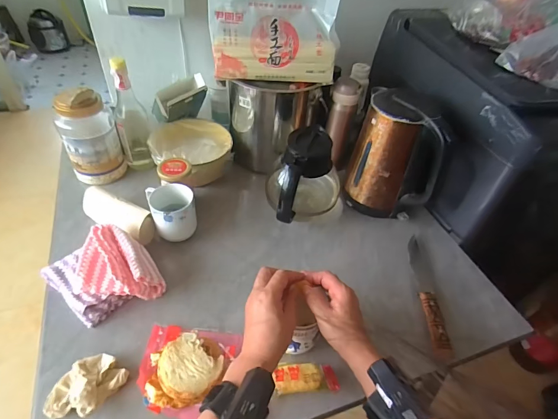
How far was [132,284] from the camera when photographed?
1.781 ft

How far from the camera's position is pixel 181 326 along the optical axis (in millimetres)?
564

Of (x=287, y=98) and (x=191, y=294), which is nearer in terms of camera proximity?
(x=191, y=294)

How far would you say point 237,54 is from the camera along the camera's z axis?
66.3cm

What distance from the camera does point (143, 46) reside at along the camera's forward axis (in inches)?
33.09

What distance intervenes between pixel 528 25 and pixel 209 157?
65.4 cm

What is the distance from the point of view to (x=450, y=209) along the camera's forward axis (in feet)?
2.445

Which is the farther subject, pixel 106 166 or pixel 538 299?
pixel 538 299

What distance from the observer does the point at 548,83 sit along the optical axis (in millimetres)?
611

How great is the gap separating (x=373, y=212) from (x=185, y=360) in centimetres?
47.3

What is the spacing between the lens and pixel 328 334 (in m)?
0.444

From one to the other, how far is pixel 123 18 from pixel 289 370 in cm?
80.0

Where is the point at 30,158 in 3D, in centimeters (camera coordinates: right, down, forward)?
(-112.0, -22.7, 159.3)

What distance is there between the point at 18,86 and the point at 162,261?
1811mm

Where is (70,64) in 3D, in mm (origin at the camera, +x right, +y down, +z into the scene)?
(-1398, -969, 2385)

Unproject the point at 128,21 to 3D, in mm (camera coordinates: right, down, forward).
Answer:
(-336, -419, 792)

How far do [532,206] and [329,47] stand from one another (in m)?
0.697

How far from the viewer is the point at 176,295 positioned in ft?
1.990

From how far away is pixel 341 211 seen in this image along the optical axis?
2.523 feet

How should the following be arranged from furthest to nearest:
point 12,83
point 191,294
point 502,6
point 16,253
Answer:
point 12,83
point 16,253
point 502,6
point 191,294

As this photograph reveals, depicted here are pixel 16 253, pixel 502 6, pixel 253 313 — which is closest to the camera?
pixel 253 313

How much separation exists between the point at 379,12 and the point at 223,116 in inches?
20.25

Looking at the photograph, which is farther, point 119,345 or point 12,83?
point 12,83
